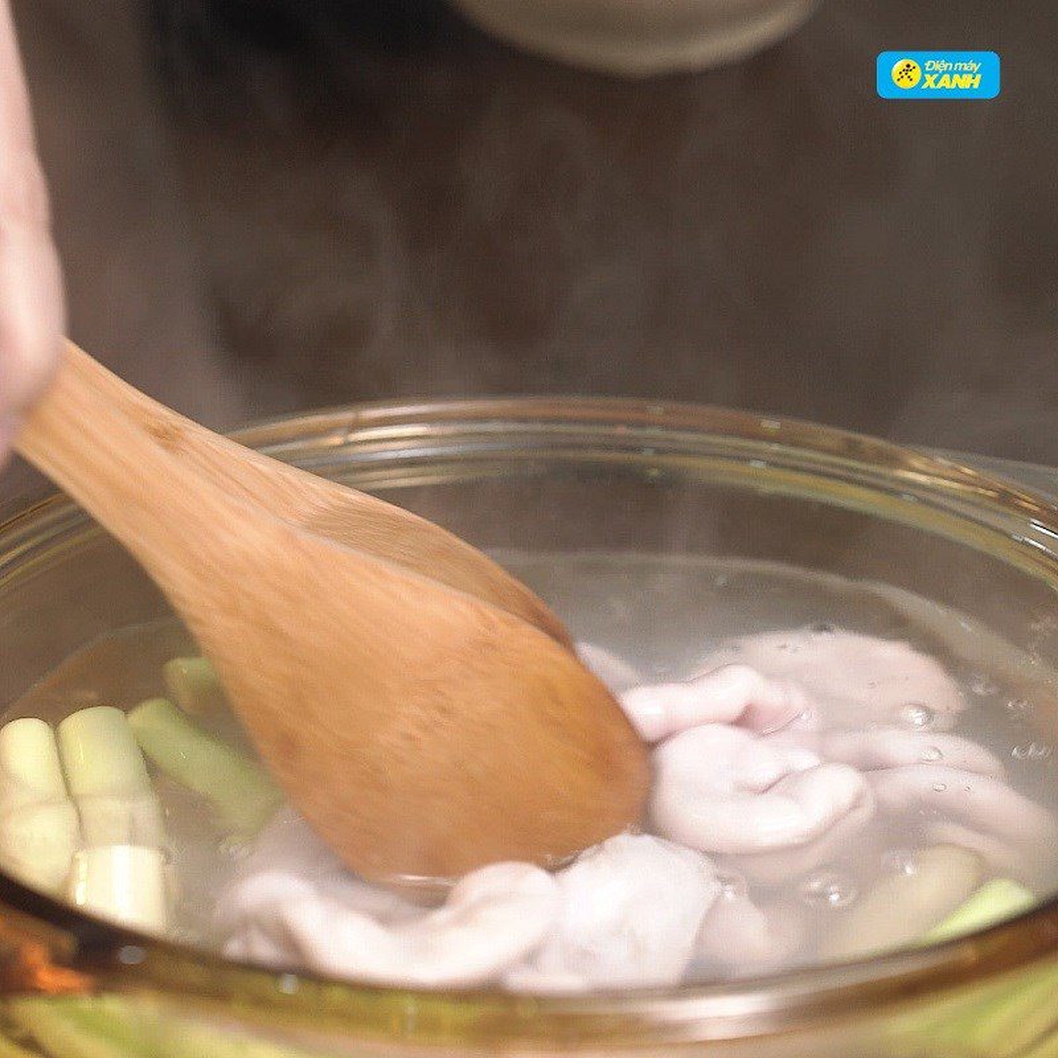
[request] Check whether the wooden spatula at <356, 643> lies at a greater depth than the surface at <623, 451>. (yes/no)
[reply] No.
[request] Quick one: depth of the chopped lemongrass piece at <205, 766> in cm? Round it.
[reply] 43cm.
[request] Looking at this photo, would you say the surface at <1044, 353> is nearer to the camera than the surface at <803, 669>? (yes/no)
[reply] No.
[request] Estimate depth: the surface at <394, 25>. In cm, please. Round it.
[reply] 58cm.
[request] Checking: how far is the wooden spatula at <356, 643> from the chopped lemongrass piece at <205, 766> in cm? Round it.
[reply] 6cm.
